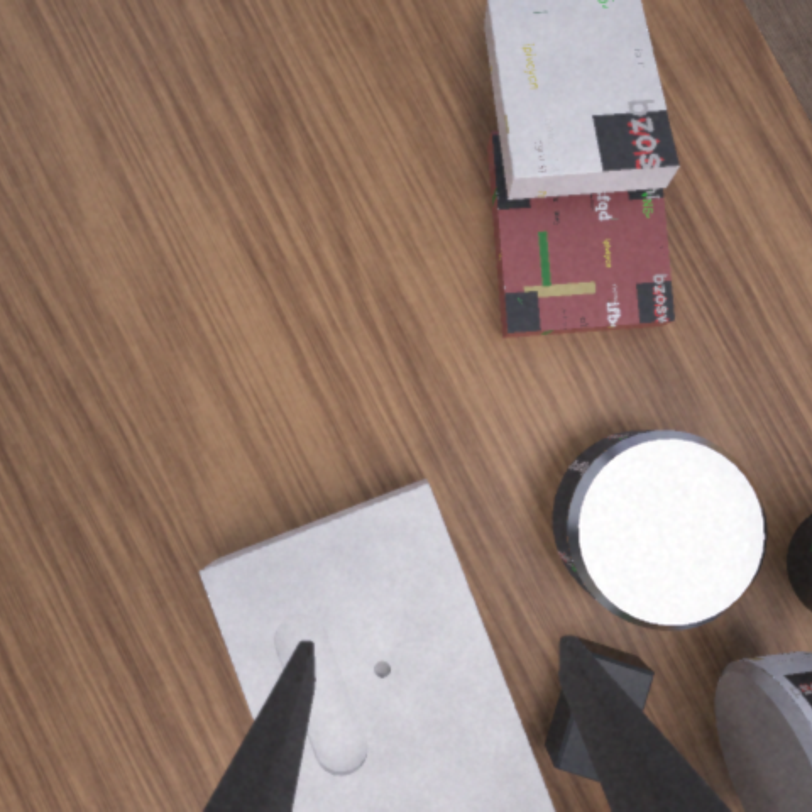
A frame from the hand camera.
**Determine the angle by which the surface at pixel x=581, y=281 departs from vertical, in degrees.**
Roughly 90 degrees.

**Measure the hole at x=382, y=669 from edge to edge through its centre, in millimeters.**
Roughly 7mm.

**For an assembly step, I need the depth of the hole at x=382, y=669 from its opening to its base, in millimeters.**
Roughly 4mm.

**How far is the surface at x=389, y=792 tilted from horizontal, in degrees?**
Roughly 0 degrees.

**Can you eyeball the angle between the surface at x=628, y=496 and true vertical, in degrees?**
Roughly 90 degrees.

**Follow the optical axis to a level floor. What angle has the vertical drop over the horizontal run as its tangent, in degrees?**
Roughly 88 degrees.

